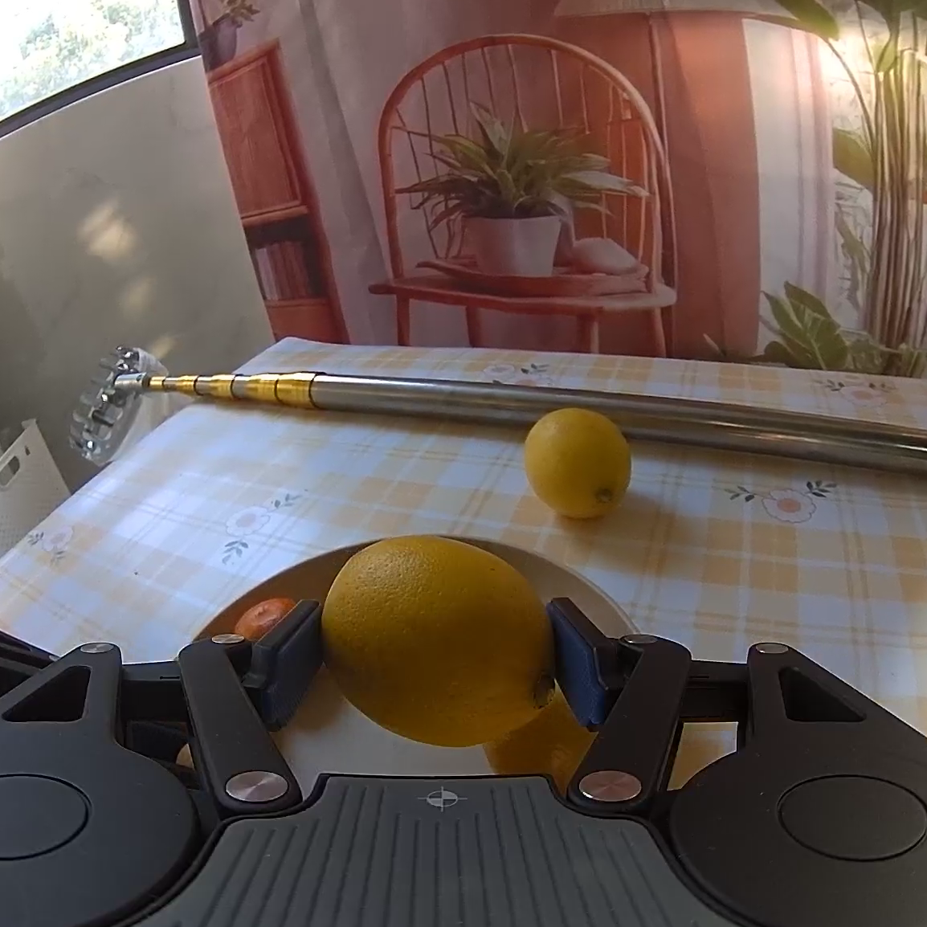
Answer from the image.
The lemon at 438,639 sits 117mm from the camera.
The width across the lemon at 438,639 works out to 49mm.
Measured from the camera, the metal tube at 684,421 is 343mm away.
